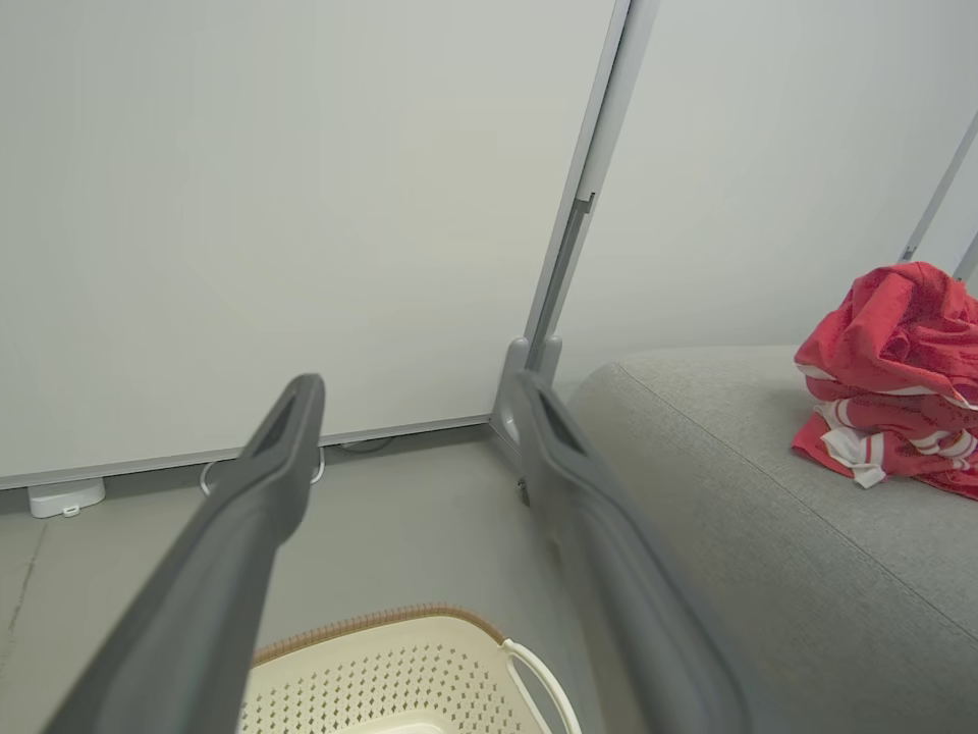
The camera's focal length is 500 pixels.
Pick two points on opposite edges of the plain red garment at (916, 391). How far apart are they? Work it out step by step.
Real size ≈ 17.7 cm
Opposite edges: (888, 476), (954, 281)
Size in the image = √((954 - 888)² + (476 - 281)²) = 206 px
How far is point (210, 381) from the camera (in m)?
0.69
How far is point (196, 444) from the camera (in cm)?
72.7
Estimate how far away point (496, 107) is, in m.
0.68
